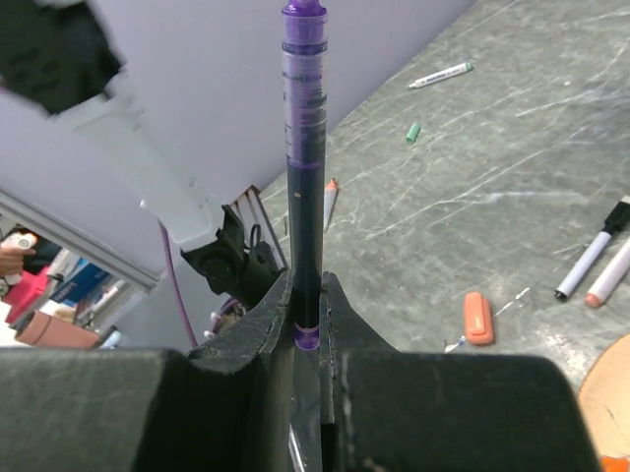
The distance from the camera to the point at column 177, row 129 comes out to 70 cm.
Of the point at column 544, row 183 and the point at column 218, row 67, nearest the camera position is the point at column 544, row 183.
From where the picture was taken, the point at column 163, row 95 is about 66 cm away.
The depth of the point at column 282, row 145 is 77 cm.
